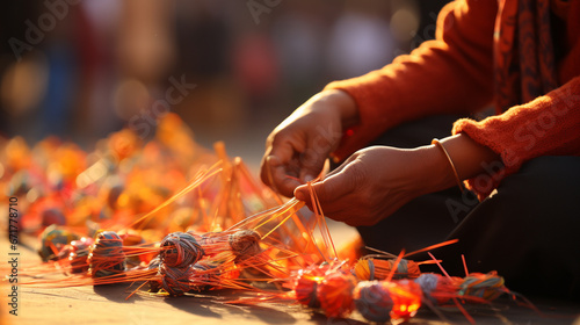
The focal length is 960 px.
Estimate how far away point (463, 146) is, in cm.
75.0
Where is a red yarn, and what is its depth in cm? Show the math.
Pixel: (336, 294)
Edge pixels: (333, 316), (340, 271)
Apparent size = sqrt((340 - 333)^2 + (316 - 271)^2) = 46 px
Actual size: about 3.2 cm
Distance from the camera = focal length * actual size / apparent size = 960 * 3.2 / 46 = 66.8 cm
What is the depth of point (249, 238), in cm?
77.1
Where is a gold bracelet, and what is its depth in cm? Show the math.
Pixel: (450, 163)
Edge pixels: (436, 139), (464, 189)
Apparent size = sqrt((464 - 436)^2 + (189 - 139)^2) = 57 px
Actual size: about 4.5 cm
Distance from the camera = focal length * actual size / apparent size = 960 * 4.5 / 57 = 75.8 cm
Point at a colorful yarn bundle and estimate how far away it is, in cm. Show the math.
Pixel: (385, 268)
Edge pixels: (354, 268), (420, 271)
Apparent size = sqrt((420 - 354)^2 + (271 - 268)^2) = 66 px
Actual size: about 5.1 cm
Distance from the camera = focal length * actual size / apparent size = 960 * 5.1 / 66 = 74.2 cm
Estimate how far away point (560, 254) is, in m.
0.73
